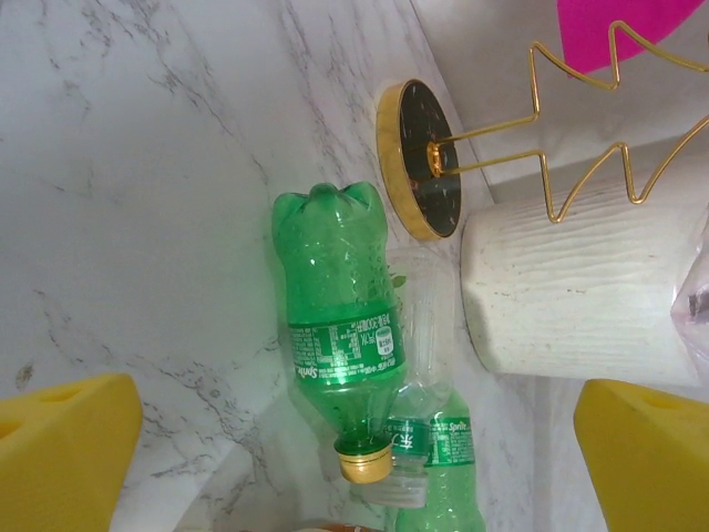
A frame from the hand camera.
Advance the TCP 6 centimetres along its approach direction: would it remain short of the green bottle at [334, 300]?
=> Yes
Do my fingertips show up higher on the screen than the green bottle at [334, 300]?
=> No
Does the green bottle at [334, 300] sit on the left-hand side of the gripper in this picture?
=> Yes
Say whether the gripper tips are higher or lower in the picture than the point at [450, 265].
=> Lower
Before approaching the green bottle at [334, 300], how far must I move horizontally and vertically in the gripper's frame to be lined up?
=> Left 1.3 centimetres, then down 5.1 centimetres
